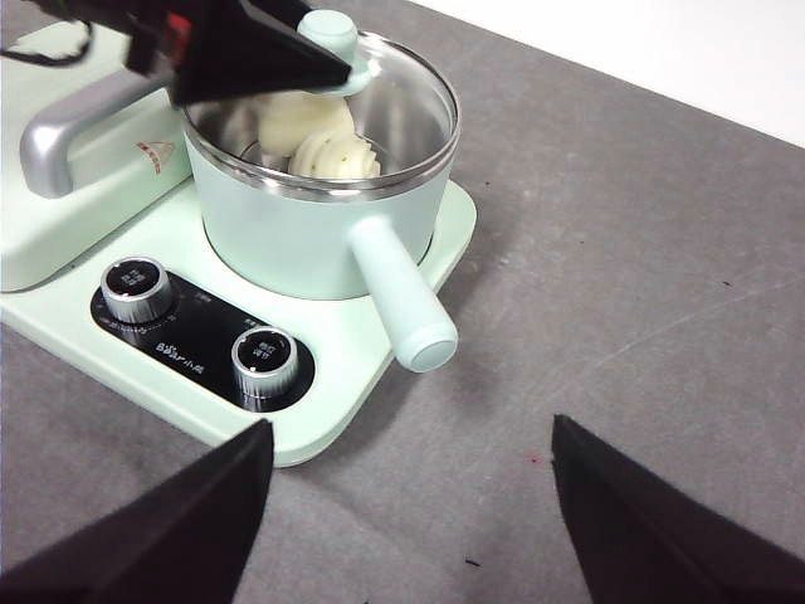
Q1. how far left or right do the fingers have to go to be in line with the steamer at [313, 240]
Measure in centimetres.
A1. 5.3 centimetres left

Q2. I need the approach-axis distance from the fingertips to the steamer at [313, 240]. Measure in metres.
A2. 0.189 metres

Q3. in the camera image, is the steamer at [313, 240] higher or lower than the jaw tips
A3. higher

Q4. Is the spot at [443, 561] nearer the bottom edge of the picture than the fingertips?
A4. yes

